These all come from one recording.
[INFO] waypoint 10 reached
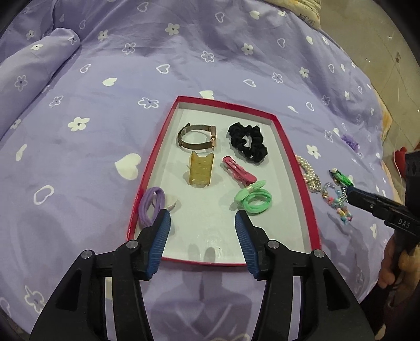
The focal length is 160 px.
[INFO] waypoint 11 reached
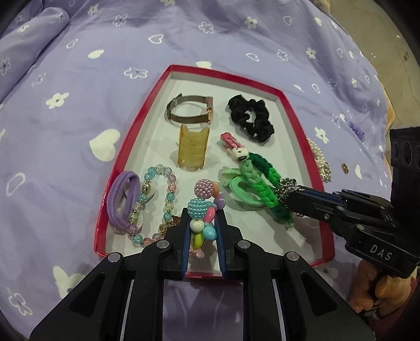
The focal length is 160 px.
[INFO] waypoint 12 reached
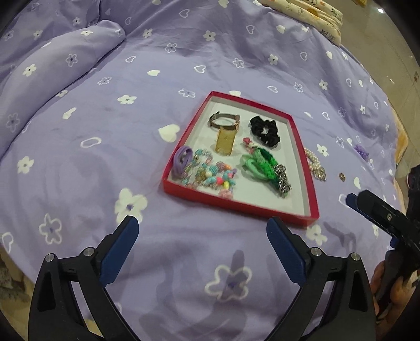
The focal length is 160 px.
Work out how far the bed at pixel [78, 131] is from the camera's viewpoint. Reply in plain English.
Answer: The camera's distance to the bed at pixel [78, 131] comes out to 22.5 cm.
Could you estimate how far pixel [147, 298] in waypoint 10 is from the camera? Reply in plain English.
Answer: Along the camera's viewing axis, pixel [147, 298] in waypoint 10 is 10.8 cm out.
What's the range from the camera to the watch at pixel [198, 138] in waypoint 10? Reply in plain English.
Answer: Seen from the camera, the watch at pixel [198, 138] in waypoint 10 lies at a depth of 26.0 cm.
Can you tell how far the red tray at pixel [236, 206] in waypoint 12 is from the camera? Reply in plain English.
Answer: From the lens, the red tray at pixel [236, 206] in waypoint 12 is about 17.8 cm away.
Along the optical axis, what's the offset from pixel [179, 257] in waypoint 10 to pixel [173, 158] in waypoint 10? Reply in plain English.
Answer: Compared with pixel [179, 257] in waypoint 10, pixel [173, 158] in waypoint 10 is farther from the lens by 7.9 cm.
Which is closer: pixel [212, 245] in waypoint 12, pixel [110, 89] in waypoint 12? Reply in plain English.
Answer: When pixel [212, 245] in waypoint 12 and pixel [110, 89] in waypoint 12 are compared by distance to the camera, the closer is pixel [212, 245] in waypoint 12.
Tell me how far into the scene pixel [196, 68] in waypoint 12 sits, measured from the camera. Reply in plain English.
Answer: Pixel [196, 68] in waypoint 12 is at a depth of 42.5 cm.
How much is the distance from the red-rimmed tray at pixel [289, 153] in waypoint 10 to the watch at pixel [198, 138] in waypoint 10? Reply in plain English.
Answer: The segment joining the red-rimmed tray at pixel [289, 153] in waypoint 10 and the watch at pixel [198, 138] in waypoint 10 has a length of 15.6 cm.
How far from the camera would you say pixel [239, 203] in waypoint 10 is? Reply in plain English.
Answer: Relative to the camera, pixel [239, 203] in waypoint 10 sits at a depth of 19.6 cm.
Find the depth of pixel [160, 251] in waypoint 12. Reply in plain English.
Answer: Measured from the camera, pixel [160, 251] in waypoint 12 is 13.9 cm away.
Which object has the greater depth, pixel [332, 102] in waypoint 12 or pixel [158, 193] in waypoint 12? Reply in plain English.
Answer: Of the two, pixel [332, 102] in waypoint 12 and pixel [158, 193] in waypoint 12, the farther is pixel [332, 102] in waypoint 12.
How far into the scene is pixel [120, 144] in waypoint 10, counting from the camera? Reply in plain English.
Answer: The distance from the camera to pixel [120, 144] in waypoint 10 is 21.4 cm.
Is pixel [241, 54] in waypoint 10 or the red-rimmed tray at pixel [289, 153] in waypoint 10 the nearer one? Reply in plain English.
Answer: Between pixel [241, 54] in waypoint 10 and the red-rimmed tray at pixel [289, 153] in waypoint 10, the one that comes first in depth is the red-rimmed tray at pixel [289, 153] in waypoint 10.
